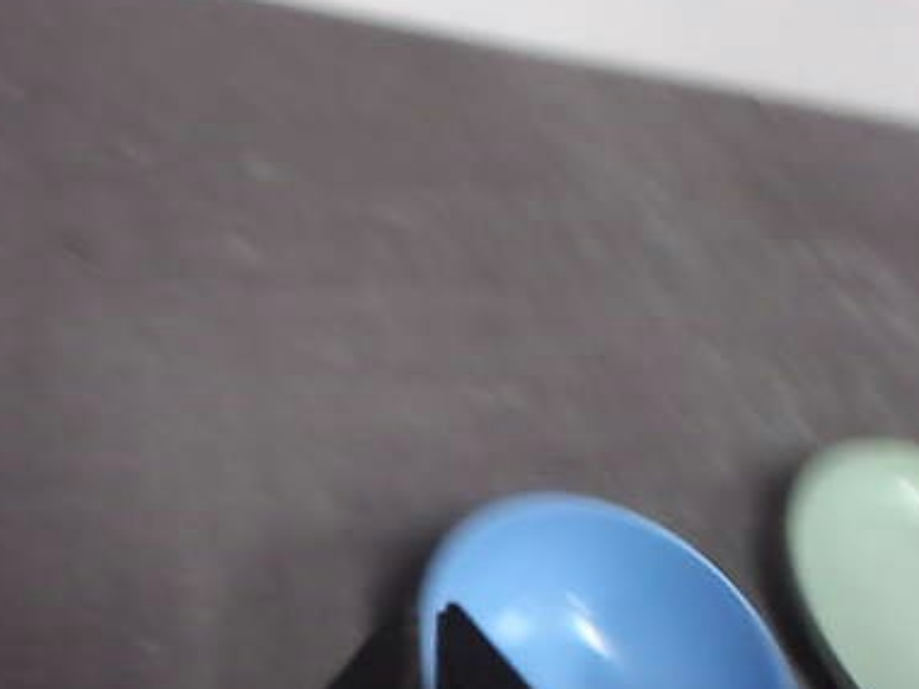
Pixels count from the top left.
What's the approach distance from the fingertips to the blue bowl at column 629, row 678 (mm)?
244 mm

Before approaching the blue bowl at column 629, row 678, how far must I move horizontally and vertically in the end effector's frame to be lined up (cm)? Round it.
Right by 7 cm / down by 18 cm

